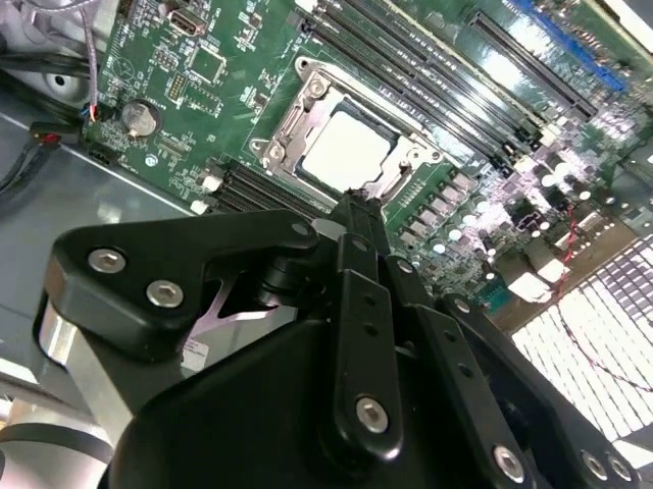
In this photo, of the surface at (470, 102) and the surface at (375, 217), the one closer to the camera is the surface at (375, 217).
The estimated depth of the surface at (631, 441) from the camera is 18.6 cm.
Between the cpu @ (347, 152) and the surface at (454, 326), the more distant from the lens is the cpu @ (347, 152).
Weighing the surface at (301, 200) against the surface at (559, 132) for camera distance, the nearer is the surface at (559, 132).
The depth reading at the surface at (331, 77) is 22.0 cm.
